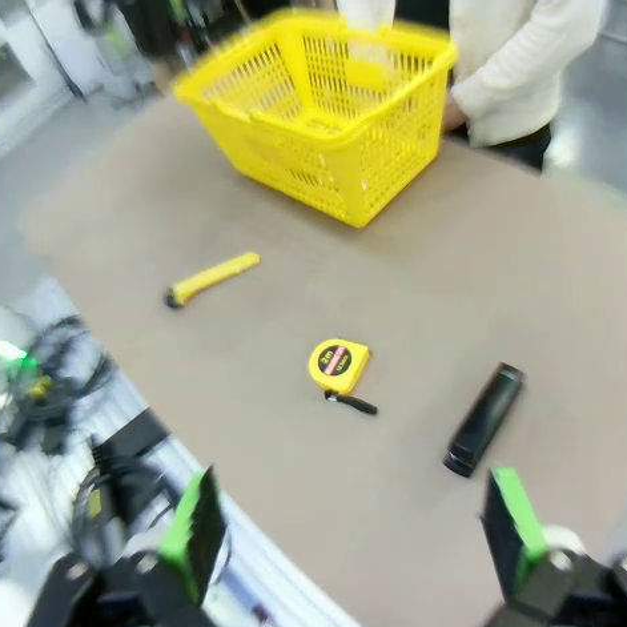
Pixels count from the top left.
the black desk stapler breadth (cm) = 3.5
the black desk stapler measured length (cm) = 12.1
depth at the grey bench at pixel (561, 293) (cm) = 54.1
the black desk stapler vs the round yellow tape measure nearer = black desk stapler
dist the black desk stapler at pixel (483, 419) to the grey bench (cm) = 20.5
